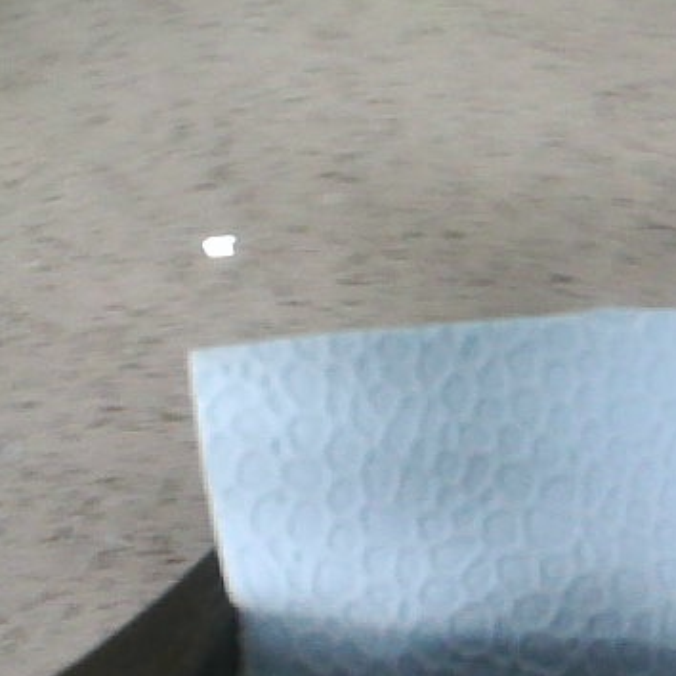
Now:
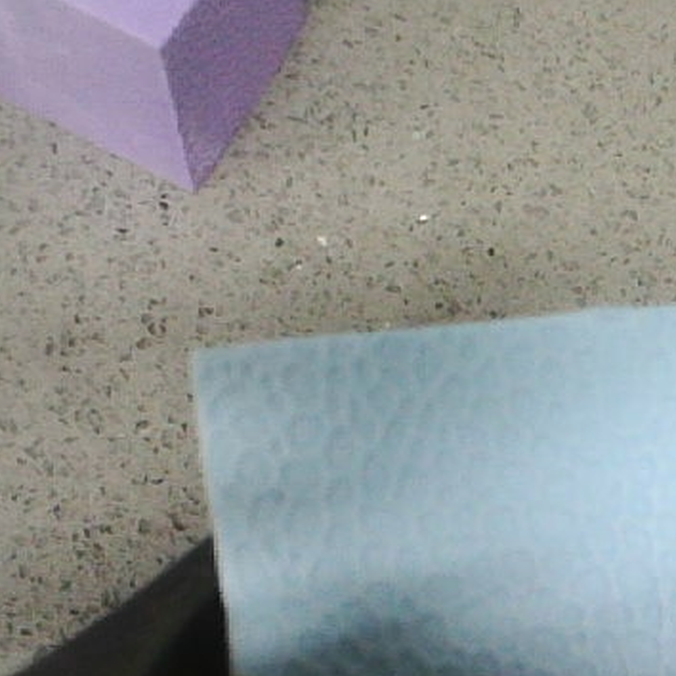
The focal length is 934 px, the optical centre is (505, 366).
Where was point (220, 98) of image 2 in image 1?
out of view
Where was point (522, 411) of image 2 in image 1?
moved
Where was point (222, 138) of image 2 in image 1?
out of view
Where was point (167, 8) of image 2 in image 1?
out of view
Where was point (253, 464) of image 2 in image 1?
moved
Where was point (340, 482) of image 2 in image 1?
moved
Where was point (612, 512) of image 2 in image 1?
moved
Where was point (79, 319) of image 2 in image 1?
out of view
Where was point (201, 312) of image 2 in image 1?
out of view
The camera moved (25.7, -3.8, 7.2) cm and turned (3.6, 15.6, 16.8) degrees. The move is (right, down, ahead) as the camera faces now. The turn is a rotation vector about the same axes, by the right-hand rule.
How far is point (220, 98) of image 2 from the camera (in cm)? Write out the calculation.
Same point in image 1: out of view, so can't triangulate
Estimated depth ≈ 22.4 cm
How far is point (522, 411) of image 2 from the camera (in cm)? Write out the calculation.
Same point in image 1: it moved, so can't triangulate
Estimated depth ≈ 9.1 cm
